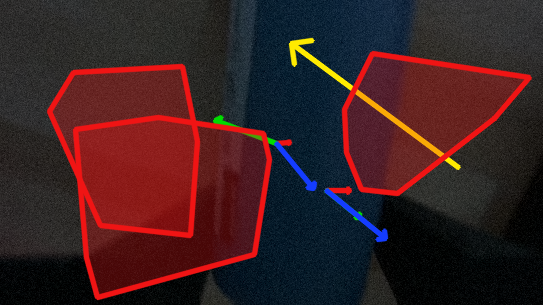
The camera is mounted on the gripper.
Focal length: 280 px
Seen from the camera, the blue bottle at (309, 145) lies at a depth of 0.07 m.
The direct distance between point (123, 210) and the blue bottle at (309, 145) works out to 0.09 m.
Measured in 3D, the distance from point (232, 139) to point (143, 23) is 0.07 m.
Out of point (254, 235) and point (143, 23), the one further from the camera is point (143, 23).
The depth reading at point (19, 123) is 0.11 m.
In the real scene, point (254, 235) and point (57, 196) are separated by 0.09 m, point to point.
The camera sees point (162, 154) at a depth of 0.11 m.
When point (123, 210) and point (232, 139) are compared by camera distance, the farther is point (123, 210).
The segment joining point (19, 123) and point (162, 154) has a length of 0.06 m.
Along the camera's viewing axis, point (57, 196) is 0.11 m out.
